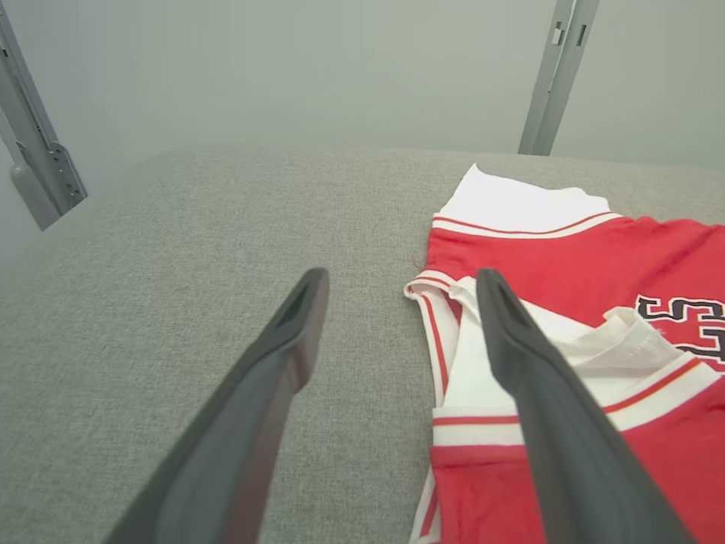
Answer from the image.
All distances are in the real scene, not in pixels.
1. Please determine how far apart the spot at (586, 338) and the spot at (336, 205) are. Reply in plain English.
Around 22.0 cm, point to point.
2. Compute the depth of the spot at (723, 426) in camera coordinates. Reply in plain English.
Depth: 16.8 cm.
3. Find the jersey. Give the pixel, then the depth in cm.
(587, 257), 25.8 cm
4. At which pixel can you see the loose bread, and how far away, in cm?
I'd need a view that shows the loose bread, and this one doesn't.
